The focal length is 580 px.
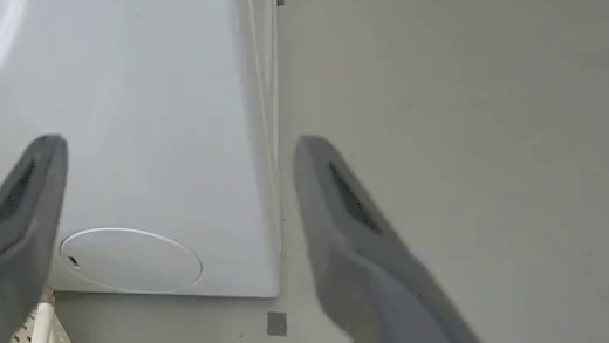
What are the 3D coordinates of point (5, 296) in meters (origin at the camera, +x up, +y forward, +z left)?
(-0.018, 0.074, 0.041)

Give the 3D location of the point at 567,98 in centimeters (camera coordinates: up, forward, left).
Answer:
(7.7, 65.6, -26.1)

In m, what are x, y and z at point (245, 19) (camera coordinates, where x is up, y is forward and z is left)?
(0.073, 0.270, 0.028)

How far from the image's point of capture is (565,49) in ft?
2.28

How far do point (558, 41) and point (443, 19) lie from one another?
0.401ft

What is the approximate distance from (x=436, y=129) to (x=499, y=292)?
179mm

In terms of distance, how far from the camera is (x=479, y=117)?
0.65m

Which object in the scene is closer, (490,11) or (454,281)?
(454,281)

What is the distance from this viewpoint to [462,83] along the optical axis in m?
0.67

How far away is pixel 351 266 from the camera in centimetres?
8.8

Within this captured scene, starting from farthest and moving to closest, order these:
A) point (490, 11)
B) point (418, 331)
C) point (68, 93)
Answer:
1. point (490, 11)
2. point (68, 93)
3. point (418, 331)

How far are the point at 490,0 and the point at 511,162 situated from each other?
24.3 centimetres

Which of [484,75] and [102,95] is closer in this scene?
[102,95]

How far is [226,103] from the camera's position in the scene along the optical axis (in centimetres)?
29.9

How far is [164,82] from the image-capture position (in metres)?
0.28

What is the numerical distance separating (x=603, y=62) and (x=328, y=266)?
67.6cm

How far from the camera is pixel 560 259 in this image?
0.55 metres

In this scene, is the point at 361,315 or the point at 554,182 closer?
the point at 361,315

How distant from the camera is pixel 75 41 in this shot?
0.26m

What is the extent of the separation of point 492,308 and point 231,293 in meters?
0.21

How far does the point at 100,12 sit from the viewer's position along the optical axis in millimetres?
246

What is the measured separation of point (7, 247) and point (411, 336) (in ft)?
0.18

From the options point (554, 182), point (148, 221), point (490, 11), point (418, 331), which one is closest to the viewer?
point (418, 331)
